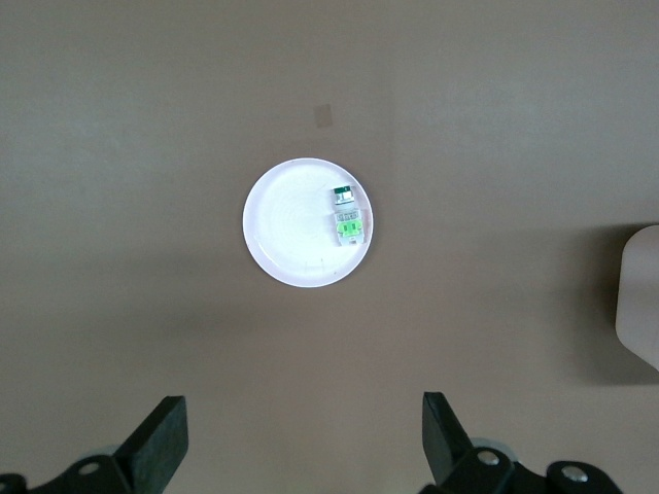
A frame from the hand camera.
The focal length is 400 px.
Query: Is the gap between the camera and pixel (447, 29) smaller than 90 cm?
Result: yes
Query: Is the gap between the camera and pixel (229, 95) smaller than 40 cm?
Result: no
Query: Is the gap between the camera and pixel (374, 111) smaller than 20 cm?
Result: no
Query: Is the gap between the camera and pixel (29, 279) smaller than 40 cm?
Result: no
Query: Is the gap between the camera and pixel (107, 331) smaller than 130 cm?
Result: yes
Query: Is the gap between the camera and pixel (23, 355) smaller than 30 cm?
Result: no
